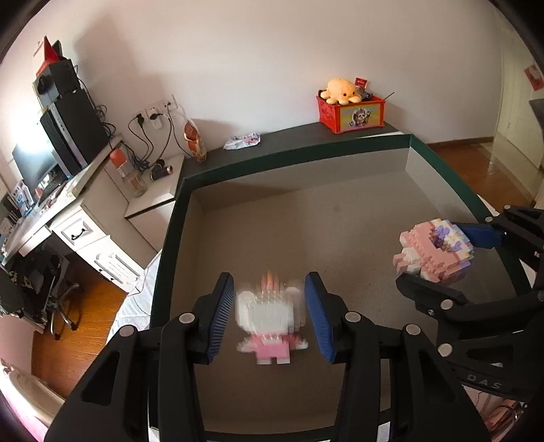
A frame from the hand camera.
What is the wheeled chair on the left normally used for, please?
Sitting at a desk.
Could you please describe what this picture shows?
A robot's gripper is positioned over a large dark-rimmed container holding a small white and pink object, while another robotic arm holds a pink and white item, in a room with a desk and a computer monitor.
What's the camera's distance to the spot at pixel <290, 209>?
22.6 cm
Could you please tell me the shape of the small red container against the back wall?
It is roughly box-shaped.
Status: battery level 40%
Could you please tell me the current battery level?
The battery level is 40%.
